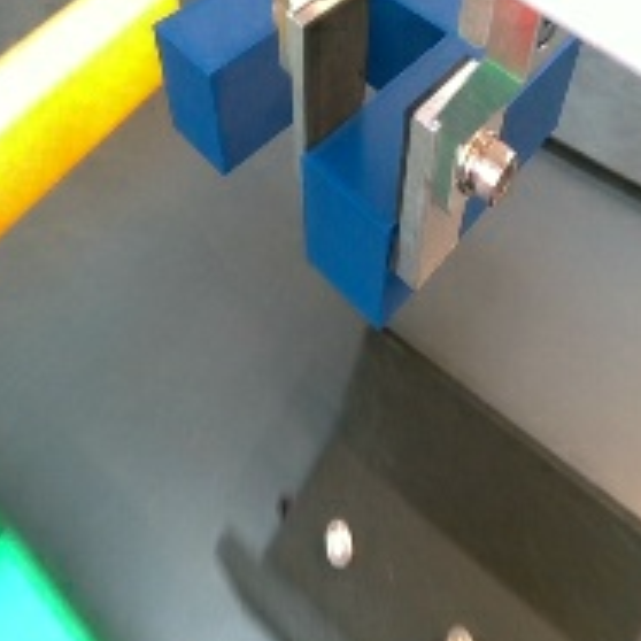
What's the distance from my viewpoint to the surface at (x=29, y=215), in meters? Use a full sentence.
In this image, the depth of the surface at (x=29, y=215) is roughly 0.286 meters.
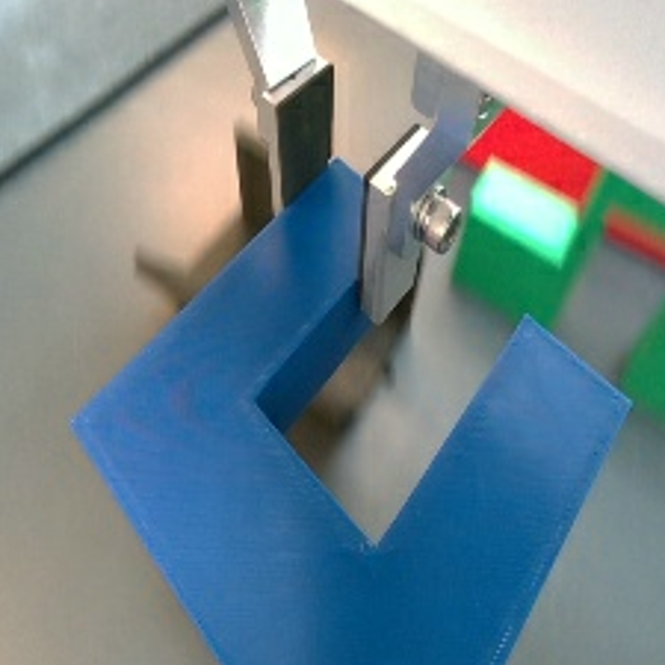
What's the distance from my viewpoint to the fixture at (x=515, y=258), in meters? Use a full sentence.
In this image, the depth of the fixture at (x=515, y=258) is roughly 0.248 meters.
